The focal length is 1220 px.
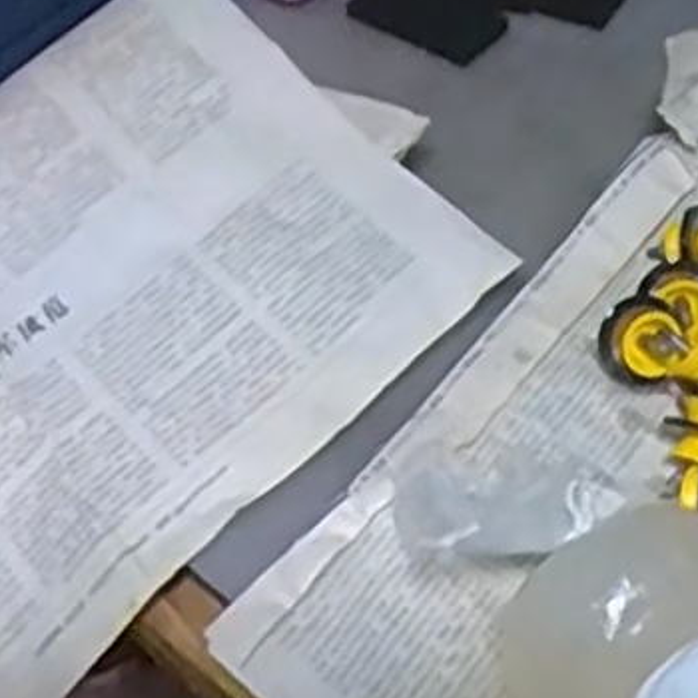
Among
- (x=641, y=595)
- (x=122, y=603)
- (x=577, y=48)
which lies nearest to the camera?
(x=641, y=595)

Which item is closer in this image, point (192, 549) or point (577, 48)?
point (192, 549)

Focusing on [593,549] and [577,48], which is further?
[577,48]

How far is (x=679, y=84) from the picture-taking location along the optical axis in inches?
20.90

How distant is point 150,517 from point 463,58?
11.88 inches

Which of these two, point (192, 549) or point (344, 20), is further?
point (344, 20)

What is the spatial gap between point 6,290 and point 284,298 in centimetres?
11.7

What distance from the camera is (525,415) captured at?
1.543 ft

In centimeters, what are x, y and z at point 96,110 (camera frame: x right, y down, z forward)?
(-11.0, -10.4, 53.3)

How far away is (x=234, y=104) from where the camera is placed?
1.789 ft

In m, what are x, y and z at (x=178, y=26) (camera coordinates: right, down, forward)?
(-0.077, -0.146, 0.549)

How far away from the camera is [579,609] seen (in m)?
0.375

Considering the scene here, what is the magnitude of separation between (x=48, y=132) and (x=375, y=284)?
15.9 centimetres

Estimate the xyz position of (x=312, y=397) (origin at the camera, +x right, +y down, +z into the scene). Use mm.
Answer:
(-14, 19, 480)

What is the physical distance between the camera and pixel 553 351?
49.2cm

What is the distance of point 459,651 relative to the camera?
16.43 inches

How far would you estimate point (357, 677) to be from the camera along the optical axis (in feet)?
1.367

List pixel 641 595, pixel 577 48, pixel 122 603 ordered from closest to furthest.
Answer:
pixel 641 595
pixel 122 603
pixel 577 48

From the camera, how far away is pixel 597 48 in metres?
0.615

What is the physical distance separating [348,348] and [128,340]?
9.0cm

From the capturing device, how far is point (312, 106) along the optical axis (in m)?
0.545

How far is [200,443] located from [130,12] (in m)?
0.215

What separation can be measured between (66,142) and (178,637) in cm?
21.6
